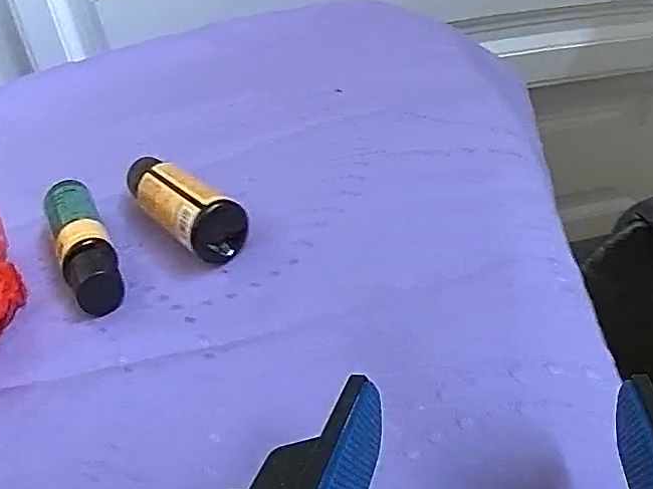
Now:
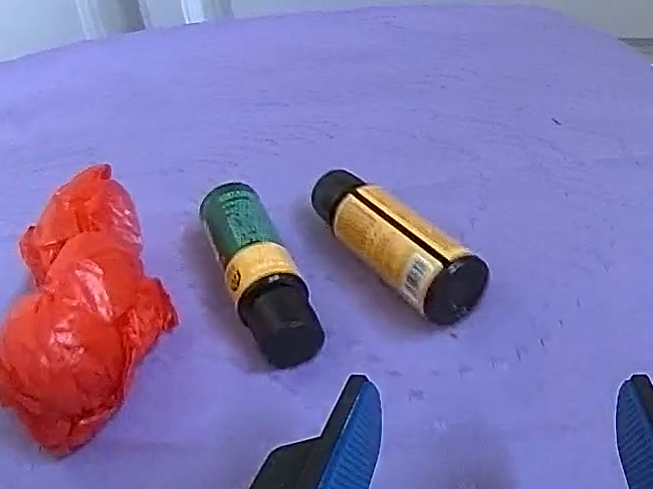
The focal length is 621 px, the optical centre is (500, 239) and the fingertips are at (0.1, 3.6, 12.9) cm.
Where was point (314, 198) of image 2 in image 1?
[129, 182]
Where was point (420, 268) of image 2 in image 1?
[186, 216]
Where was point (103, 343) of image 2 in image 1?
out of view
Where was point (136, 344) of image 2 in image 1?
out of view
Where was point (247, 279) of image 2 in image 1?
[66, 247]
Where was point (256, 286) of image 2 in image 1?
[72, 251]
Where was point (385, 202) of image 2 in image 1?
[169, 172]
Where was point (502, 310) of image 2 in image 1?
[266, 246]
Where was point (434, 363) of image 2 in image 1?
[207, 295]
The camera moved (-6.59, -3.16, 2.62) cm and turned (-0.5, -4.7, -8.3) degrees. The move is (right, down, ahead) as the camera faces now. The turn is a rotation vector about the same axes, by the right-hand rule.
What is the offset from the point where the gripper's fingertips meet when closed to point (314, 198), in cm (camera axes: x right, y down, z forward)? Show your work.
Same point in image 1: (129, 182)
Lens distortion: too large to triangulate
Depth ≈ 20.8 cm
Right of the camera ≈ -6.4 cm
Down from the camera ≈ -1.4 cm
Offset = (right, down, depth) - fingertips = (-6.4, -1.4, 20.8) - (0.1, 3.6, 12.9) = (-6.5, -5.0, 7.9) cm
Would the fingertips close on that exact spot? no
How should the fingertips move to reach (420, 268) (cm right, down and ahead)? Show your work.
Same point in image 1: (186, 216)
Lens distortion: too large to triangulate
Depth ≈ 17.3 cm
Right of the camera = (x - centre x) · depth / focal length = (420 - 500) · 17.3 / 621 = -2.2 cm
Down from the camera = (y - centre y) · depth / focal length = (268 - 239) · 17.3 / 621 = 0.8 cm
Offset = (right, down, depth) - fingertips = (-2.2, 0.8, 17.3) - (0.1, 3.6, 12.9) = (-2.3, -2.8, 4.4) cm
Would the fingertips close on that exact spot? no
